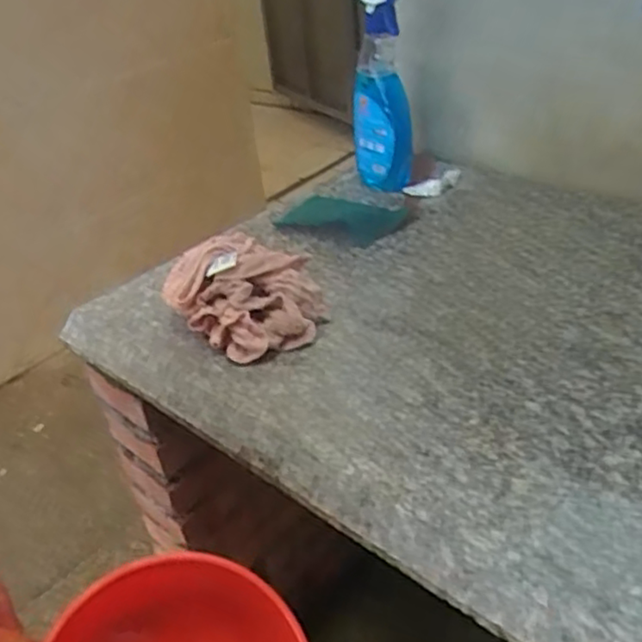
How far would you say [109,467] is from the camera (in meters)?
1.378

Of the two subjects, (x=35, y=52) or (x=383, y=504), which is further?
(x=35, y=52)

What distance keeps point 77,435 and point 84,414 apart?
0.051 m

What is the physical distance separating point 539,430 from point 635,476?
0.069m

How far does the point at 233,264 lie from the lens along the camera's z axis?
58.3cm

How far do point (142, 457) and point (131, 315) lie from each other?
165mm

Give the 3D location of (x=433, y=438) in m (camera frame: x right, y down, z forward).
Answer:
(0.081, 0.085, 0.495)

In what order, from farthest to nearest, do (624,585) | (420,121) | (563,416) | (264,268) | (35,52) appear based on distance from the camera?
(35,52)
(420,121)
(264,268)
(563,416)
(624,585)

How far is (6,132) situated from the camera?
1515mm

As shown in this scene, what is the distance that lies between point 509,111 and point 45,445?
3.729 feet

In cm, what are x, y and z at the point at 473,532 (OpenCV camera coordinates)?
(9.5, 13.2, 42.7)

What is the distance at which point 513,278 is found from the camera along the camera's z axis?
677 millimetres

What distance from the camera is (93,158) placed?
163.9cm

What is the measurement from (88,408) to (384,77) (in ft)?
3.354

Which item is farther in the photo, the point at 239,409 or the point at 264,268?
the point at 264,268

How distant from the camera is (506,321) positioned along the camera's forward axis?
2.005ft

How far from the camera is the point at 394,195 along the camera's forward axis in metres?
0.860

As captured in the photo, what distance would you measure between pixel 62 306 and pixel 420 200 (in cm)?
112.0

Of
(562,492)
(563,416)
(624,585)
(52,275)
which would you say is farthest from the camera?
(52,275)

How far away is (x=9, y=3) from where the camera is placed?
140.9 centimetres

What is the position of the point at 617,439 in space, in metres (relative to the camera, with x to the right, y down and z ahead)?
(0.210, 0.084, 0.486)

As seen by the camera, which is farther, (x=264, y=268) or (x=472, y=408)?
(x=264, y=268)

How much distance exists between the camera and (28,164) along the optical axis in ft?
5.134
